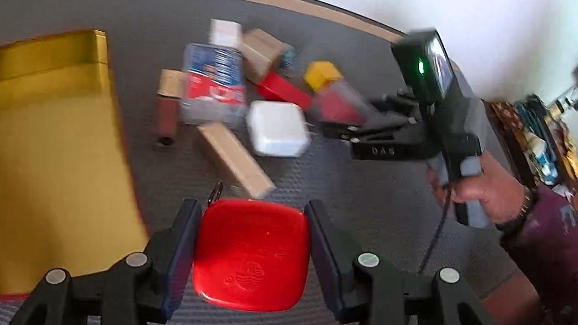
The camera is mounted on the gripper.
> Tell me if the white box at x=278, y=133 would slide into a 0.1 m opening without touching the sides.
Yes.
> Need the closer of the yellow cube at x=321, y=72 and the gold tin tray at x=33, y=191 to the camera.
The gold tin tray.
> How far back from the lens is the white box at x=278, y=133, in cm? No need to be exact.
27 cm.
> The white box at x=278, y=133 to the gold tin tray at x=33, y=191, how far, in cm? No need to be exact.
23 cm.
